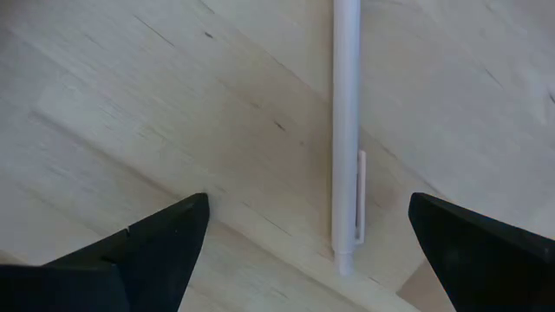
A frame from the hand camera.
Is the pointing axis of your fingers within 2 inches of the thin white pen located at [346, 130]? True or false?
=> True
